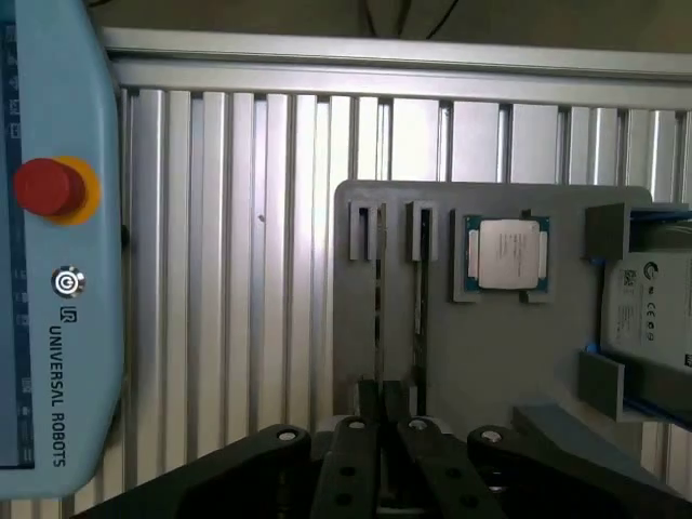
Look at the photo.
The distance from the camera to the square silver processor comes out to 0.258 m.
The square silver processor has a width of 0.048 m.
